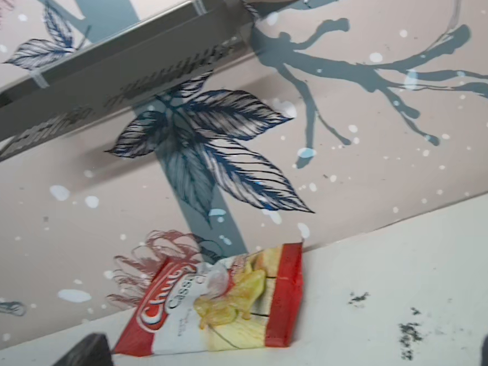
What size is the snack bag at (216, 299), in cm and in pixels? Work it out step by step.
Actual size ≈ 25.4 cm
Edge pixels: (138, 304), (302, 294)
Size in pixels = √((302 - 138)² + (304 - 294)²) = 164 px
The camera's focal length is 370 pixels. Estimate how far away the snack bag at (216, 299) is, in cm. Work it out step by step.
Distance from the camera = focal length · actual size / size in pixels = 370 · 25.4 / 164 = 57.3 cm
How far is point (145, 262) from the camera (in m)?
0.712
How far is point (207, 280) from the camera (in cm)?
58.4
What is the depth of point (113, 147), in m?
0.661
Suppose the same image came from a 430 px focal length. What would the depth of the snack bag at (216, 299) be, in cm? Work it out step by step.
Distance from the camera = focal length · actual size / size in pixels = 430 · 25.4 / 164 = 66.6 cm
